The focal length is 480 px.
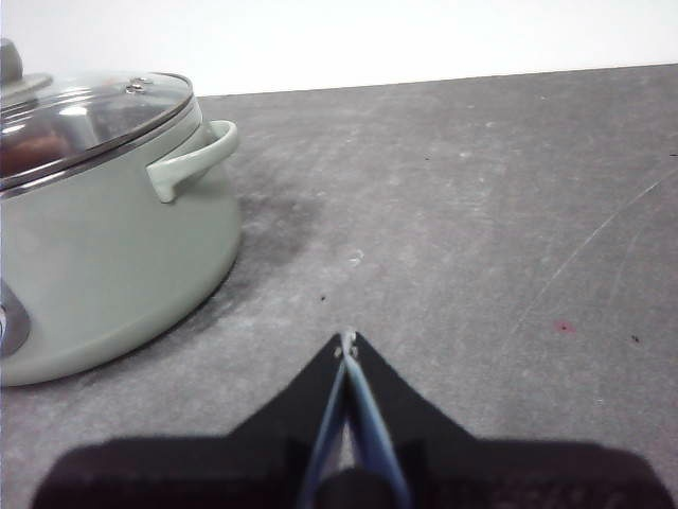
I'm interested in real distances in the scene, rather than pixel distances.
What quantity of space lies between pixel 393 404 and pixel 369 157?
0.472 meters

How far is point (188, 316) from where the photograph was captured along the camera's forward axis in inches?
13.88

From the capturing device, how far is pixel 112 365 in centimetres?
32.2

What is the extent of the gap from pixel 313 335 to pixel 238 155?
36.4 centimetres

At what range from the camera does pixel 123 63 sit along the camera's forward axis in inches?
35.41

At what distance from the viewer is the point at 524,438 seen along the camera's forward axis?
23.2 cm

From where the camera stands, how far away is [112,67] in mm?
911

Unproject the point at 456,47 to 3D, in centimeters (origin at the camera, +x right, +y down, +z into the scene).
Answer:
(15.9, -30.2, 70.4)

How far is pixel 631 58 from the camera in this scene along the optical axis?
642 mm

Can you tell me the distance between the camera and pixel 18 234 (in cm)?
24.5

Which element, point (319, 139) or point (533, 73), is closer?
point (319, 139)

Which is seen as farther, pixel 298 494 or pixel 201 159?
pixel 201 159

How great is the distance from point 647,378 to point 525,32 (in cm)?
56.3

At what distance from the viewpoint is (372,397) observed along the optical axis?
0.092 meters

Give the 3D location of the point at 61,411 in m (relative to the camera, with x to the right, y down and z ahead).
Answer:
(-0.175, 0.098, 0.294)

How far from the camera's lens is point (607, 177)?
41.7cm

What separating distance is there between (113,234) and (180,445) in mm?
245

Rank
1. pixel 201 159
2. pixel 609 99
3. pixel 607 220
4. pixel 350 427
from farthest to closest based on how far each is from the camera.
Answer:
1. pixel 609 99
2. pixel 607 220
3. pixel 201 159
4. pixel 350 427

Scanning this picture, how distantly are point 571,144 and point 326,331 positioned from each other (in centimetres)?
33.2

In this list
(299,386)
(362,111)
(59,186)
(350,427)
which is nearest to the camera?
(299,386)

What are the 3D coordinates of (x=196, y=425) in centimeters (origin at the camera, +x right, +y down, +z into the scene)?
(-8.5, 9.7, 27.0)

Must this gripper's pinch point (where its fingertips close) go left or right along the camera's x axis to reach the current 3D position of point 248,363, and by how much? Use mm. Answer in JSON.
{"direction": "left", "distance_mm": 63}

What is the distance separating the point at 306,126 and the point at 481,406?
1.639ft

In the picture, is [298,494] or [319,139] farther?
[319,139]

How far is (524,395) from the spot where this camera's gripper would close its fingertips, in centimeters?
15.8

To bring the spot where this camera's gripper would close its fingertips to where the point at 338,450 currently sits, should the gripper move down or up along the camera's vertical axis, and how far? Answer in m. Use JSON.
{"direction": "down", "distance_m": 0.020}

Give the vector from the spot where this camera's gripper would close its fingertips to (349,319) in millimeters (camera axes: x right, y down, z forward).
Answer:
(1, 19, 188)
